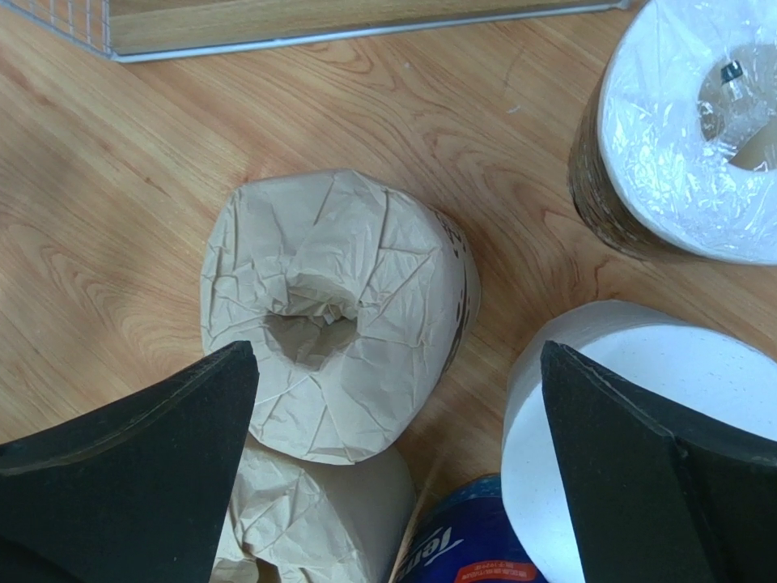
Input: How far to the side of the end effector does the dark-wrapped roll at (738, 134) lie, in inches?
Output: right 4.2 inches
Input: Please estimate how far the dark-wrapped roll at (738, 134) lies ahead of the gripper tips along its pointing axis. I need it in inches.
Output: roughly 2.3 inches
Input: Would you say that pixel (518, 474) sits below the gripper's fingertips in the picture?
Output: yes
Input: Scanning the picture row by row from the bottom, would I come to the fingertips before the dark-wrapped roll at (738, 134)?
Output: yes
